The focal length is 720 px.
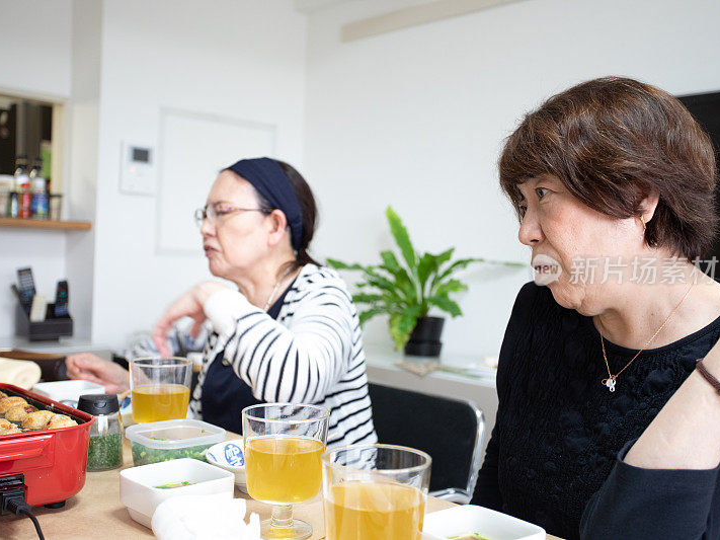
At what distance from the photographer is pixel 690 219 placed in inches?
45.5

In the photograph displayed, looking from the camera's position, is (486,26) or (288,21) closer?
(486,26)

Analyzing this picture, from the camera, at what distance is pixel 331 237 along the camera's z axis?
458cm

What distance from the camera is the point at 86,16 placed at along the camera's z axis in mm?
3926

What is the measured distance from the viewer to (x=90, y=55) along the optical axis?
3893 mm

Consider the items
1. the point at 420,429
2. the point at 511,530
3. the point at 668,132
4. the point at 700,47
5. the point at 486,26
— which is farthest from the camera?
the point at 486,26

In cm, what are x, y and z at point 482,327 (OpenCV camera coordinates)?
(63, 30, 373)

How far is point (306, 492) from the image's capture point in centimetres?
92

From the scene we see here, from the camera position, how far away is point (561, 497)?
4.06 feet

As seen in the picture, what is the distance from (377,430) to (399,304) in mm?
1865

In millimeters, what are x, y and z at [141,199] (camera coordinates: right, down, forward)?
(-1225, -397, 4021)

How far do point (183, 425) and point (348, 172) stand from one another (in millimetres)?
3359

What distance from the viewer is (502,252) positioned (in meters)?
3.63

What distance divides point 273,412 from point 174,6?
3.70 m

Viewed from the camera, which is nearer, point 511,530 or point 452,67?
point 511,530

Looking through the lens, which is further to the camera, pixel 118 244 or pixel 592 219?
pixel 118 244

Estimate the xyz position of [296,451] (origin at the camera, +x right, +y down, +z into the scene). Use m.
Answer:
(-0.08, 0.23, 0.91)

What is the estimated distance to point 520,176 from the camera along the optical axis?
4.02 ft

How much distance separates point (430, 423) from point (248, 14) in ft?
11.3

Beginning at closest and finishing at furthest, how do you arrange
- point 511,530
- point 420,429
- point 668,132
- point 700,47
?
1. point 511,530
2. point 668,132
3. point 420,429
4. point 700,47

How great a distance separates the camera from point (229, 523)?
2.70ft

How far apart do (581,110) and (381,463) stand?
680mm

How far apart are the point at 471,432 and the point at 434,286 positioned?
2049mm
